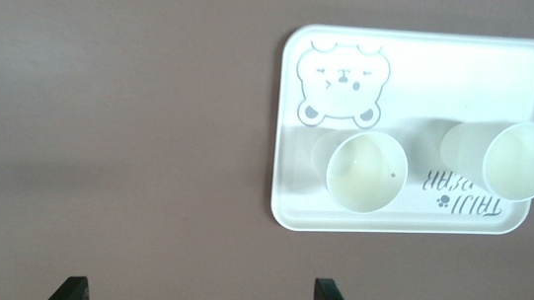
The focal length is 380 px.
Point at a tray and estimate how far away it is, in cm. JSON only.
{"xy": [414, 85], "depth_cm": 41.5}
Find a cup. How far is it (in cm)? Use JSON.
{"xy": [361, 169], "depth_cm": 42.7}
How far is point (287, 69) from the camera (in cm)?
40.0
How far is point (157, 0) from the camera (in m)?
0.381
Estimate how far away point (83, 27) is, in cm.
38.1
